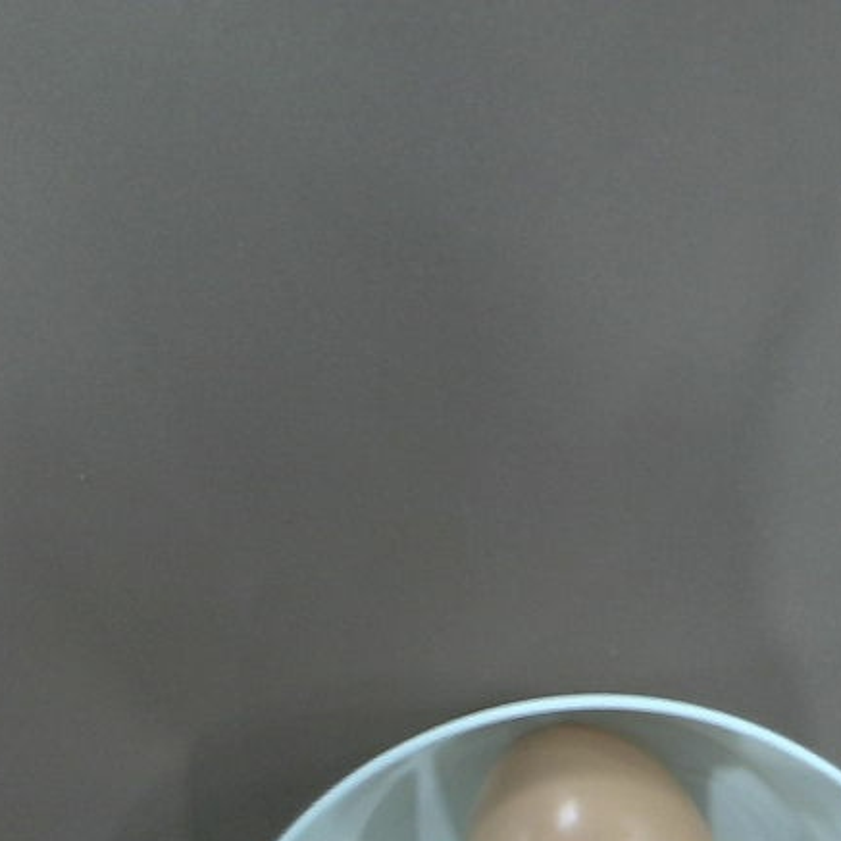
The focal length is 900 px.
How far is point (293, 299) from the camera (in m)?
0.172
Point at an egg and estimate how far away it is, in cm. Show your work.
Position in the image: (586, 836)
Edge pixels: (472, 823), (705, 823)
Size in the image = 705 - 472 = 233 px
Real size ~ 3.8 cm
Depth = focal length * real size / size in the image = 900 * 3.8 / 233 = 14.7 cm
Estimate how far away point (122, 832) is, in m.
0.170
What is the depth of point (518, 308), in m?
0.173
